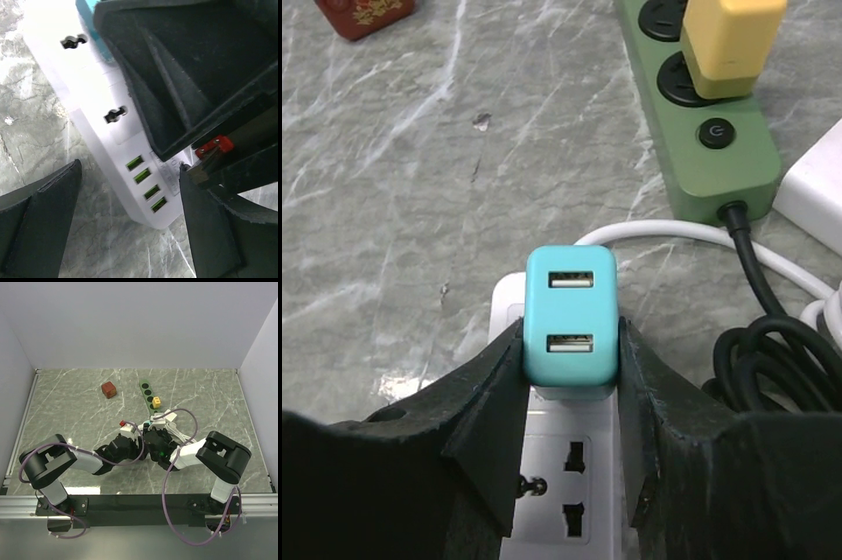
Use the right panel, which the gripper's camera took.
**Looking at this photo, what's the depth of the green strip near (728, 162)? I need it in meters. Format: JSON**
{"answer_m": 0.195}

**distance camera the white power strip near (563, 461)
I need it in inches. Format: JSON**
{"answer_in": 6.4}

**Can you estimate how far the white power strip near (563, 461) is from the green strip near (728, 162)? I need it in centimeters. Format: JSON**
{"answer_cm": 14.0}

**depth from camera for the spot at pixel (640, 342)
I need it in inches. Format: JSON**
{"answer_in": 4.9}

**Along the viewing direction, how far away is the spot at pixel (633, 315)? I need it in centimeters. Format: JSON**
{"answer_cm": 20.4}

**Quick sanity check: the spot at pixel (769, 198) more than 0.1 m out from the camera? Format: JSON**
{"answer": true}

